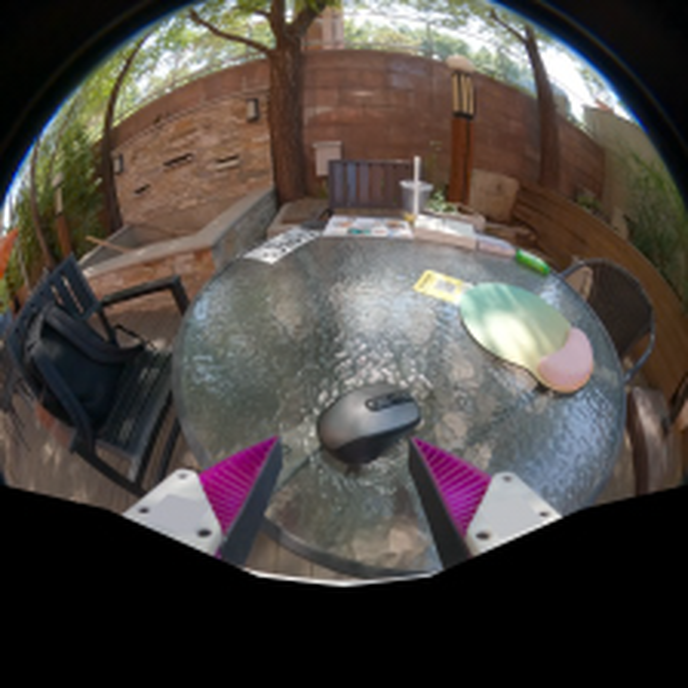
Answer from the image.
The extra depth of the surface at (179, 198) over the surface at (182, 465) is 175.1 centimetres.
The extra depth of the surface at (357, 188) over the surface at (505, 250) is 63.5 centimetres.
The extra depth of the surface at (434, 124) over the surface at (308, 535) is 223.2 centimetres.
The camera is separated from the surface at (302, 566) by 68.7 centimetres.
